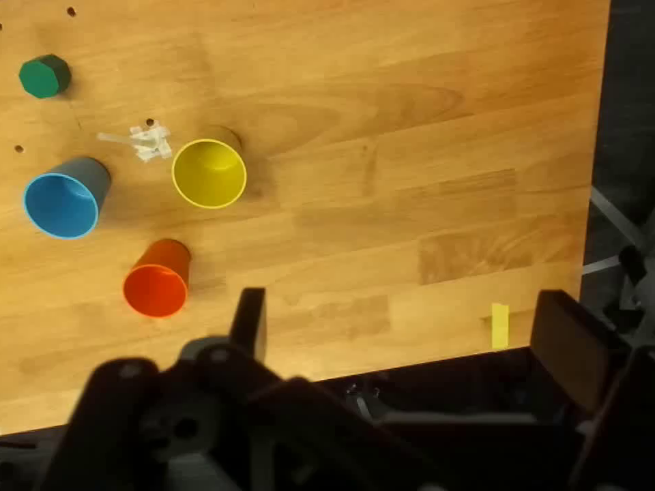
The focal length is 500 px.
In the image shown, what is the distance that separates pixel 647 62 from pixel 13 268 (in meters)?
1.533

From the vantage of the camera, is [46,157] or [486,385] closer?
[46,157]

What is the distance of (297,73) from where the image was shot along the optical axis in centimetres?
55.7

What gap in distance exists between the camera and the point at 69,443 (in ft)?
0.279

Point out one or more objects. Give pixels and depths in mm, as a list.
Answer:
- green block [42,78]: 502 mm
- blue cup [61,206]: 577 mm
- yellow cup [209,174]: 588 mm
- red-orange cup [155,290]: 622 mm

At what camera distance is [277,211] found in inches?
25.13

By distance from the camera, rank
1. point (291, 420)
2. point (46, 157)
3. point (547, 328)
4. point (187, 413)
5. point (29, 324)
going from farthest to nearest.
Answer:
point (29, 324)
point (46, 157)
point (547, 328)
point (187, 413)
point (291, 420)

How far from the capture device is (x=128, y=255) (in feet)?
2.145

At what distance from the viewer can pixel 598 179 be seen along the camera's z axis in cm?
151.6

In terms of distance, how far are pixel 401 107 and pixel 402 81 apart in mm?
29

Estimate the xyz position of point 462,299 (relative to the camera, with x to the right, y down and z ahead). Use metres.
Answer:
(0.193, 0.077, 0.729)

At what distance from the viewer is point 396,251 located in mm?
681

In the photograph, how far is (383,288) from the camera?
2.327 feet

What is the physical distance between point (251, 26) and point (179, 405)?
50.0 cm

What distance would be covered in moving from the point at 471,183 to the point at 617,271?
1279mm

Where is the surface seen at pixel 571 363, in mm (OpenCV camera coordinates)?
(67, 33, 141)

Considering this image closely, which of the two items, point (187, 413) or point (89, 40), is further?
point (89, 40)

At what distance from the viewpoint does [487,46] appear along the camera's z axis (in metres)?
0.558
